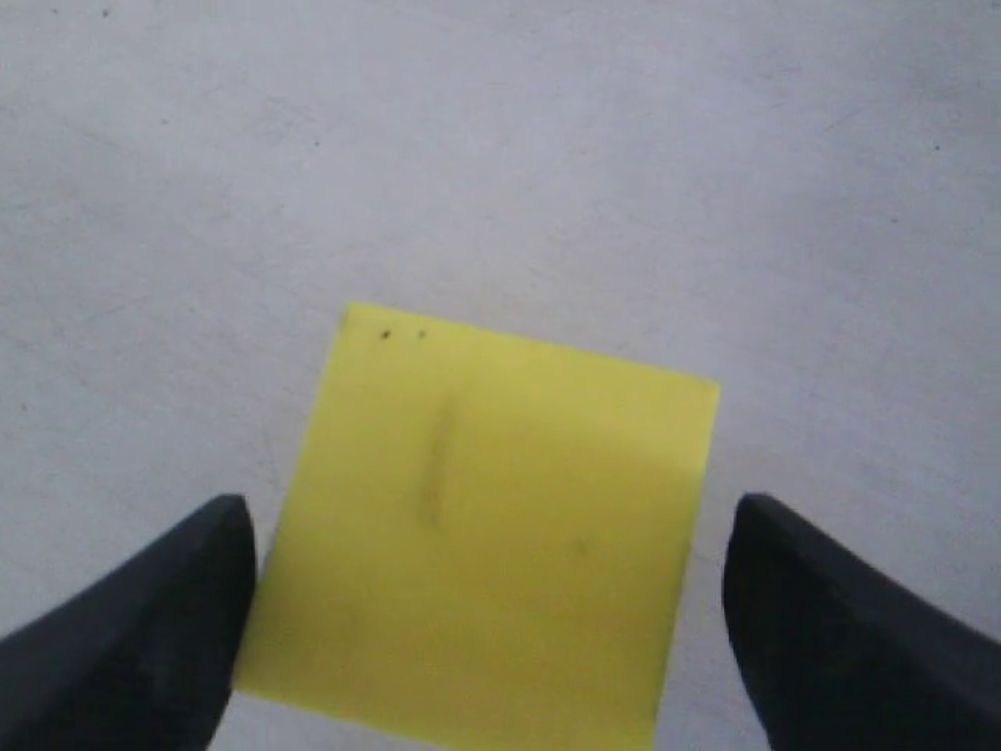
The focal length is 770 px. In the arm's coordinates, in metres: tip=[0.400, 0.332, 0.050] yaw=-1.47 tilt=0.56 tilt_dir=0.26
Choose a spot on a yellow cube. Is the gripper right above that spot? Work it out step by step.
Yellow cube: pixel (471, 590)
Where the gripper would land: (494, 547)
Gap right in the image ≈ -0.002 m
Gap up in the image ≈ -0.005 m
Image right, in the arm's axes = (cos(yaw), sin(yaw)) = (cos(-1.47), sin(-1.47)) = (0.101, -0.995)
Image up, in the arm's axes = (-sin(yaw), cos(yaw)) = (0.995, 0.101)
Move = gap right × image right + gap up × image up = -0.002 × (0.101, -0.995) + (-0.005) × (0.995, 0.101) = (-0.005, 0.001) m
New position = tip + move = (0.400, 0.332) + (-0.005, 0.001) = (0.395, 0.333) m
Length of the move = √((-0.005)² + 0.001²) = 0.005 m
Lined up (within 0.02 m)? 0.005 < 0.02, so yes
